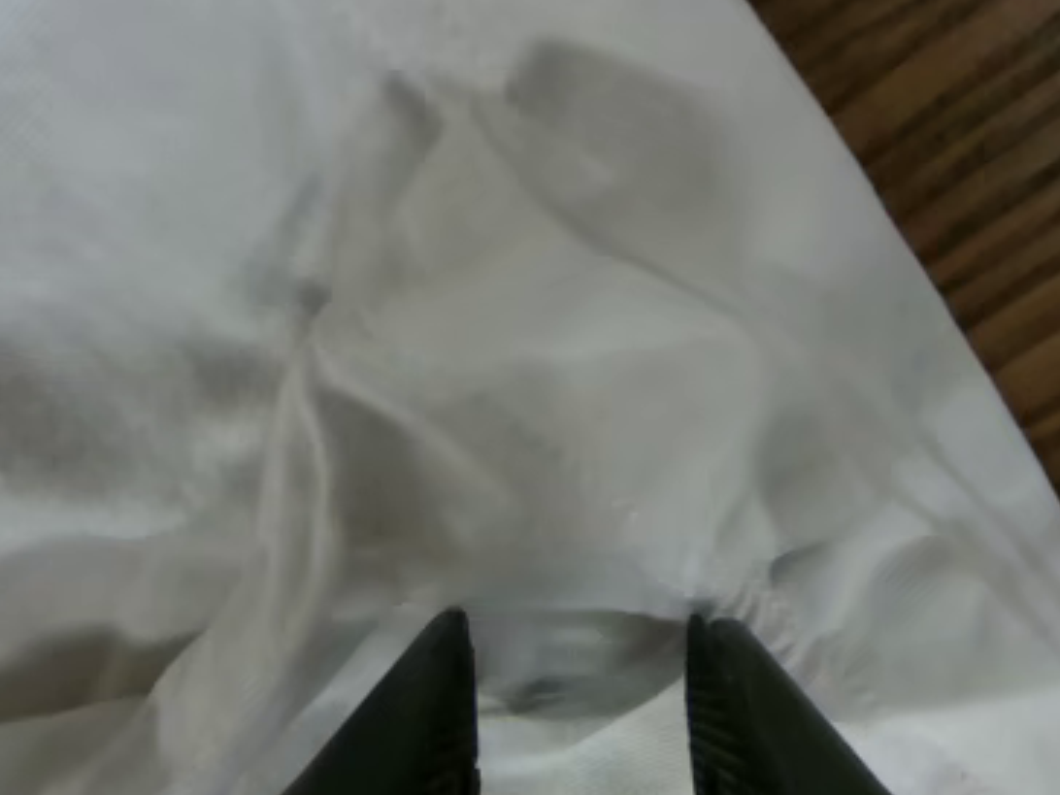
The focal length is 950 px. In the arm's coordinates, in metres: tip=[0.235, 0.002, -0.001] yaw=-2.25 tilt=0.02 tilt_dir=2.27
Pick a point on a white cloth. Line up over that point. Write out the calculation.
White cloth: at (304, 283)
Going straight down, the gripper lands at: (601, 602)
Error right in the image: about -0.028 m
Error up in the image: about 0.036 m
Image right, in the arm's axes = (cos(yaw), sin(yaw)) = (cos(-2.25), sin(-2.25)) = (-0.628, -0.778)
Image up, in the arm's axes = (-sin(yaw), cos(yaw)) = (0.778, -0.628)
Move = error right * image right + error up * image up = -0.028 * (-0.628, -0.778) + 0.036 * (0.778, -0.628) = (0.046, -0.001) m
Goal = tip + move = (0.235, 0.002) + (0.046, -0.001) = (0.281, 0.001) m
Length of the move = sqrt(0.046^2 + (-0.001)^2) = 0.046 m
Lined up already (within 0.02 m)? 0.046 >= 0.02, so no
